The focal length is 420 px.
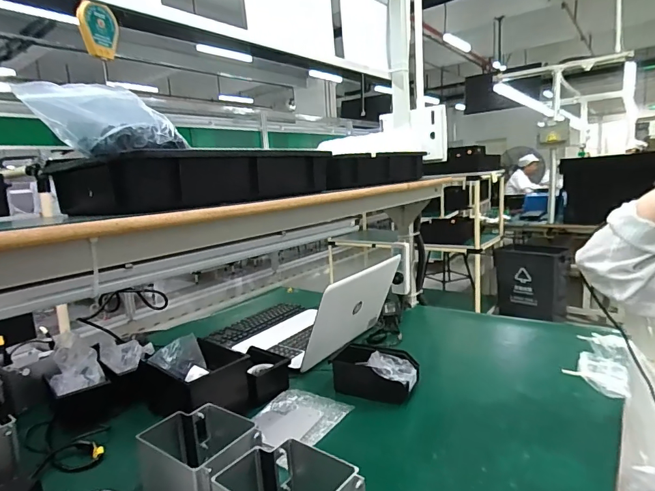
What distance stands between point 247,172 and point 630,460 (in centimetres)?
90.6

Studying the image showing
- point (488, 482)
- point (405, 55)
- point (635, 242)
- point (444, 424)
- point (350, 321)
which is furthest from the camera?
point (405, 55)

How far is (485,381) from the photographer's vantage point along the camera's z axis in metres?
0.945

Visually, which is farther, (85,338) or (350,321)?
(350,321)

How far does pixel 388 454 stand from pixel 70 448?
1.845 ft

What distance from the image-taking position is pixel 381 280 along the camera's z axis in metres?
1.172

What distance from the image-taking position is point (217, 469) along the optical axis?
0.562m

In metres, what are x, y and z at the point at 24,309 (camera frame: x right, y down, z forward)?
(-0.328, 0.069, 0.434)

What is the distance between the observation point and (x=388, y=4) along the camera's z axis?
4.226 feet

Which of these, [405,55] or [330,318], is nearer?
[330,318]

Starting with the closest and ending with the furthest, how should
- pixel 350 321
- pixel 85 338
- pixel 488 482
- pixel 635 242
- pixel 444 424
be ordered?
pixel 488 482
pixel 635 242
pixel 444 424
pixel 85 338
pixel 350 321

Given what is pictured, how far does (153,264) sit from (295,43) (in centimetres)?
68.1

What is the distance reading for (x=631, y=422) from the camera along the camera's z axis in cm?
87.9

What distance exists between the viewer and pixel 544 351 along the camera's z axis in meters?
1.068

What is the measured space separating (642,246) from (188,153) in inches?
28.41

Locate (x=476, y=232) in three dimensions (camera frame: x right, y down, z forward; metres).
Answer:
(0.887, -0.077, 2.627)

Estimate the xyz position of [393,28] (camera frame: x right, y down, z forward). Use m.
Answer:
(0.200, -0.665, 1.316)

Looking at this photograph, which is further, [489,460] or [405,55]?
[405,55]

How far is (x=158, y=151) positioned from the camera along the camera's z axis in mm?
520

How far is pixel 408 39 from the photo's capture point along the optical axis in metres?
1.333

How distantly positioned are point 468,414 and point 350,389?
240 mm

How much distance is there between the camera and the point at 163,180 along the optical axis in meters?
0.530

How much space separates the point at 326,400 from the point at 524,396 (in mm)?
395
